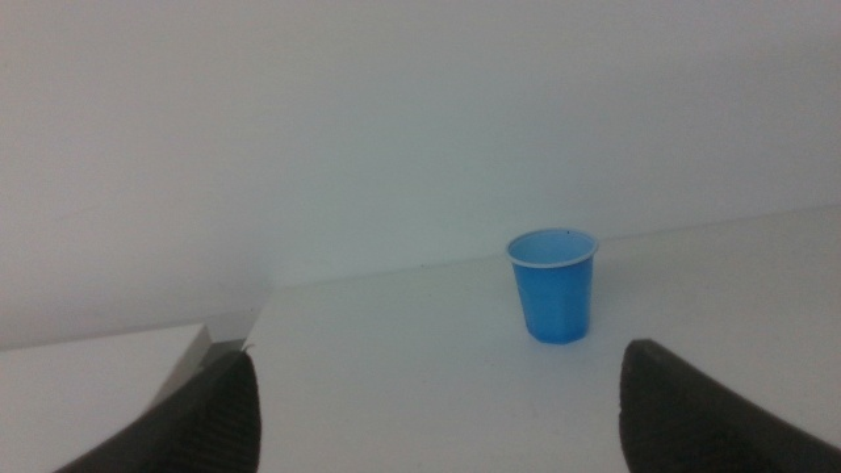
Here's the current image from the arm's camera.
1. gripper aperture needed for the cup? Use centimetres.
5.5
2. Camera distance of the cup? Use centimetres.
46.5
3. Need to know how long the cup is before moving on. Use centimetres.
9.3
